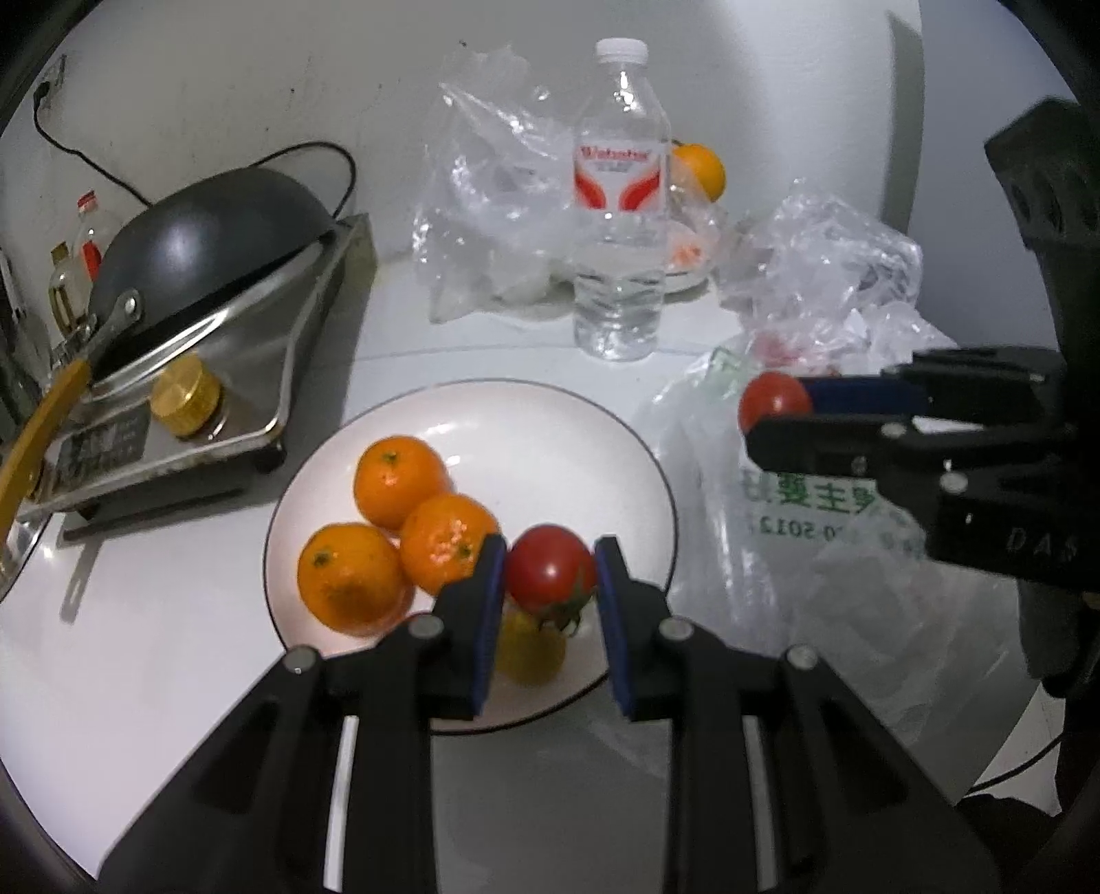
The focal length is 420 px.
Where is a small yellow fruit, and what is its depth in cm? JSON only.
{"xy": [529, 650], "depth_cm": 12.7}
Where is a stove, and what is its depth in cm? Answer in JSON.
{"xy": [227, 386], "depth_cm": 17.0}
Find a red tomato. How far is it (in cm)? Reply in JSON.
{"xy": [550, 565], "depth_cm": 10.5}
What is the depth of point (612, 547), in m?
0.111
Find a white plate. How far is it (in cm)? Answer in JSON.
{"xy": [550, 441], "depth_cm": 21.3}
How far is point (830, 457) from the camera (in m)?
0.097
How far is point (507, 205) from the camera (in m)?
0.269
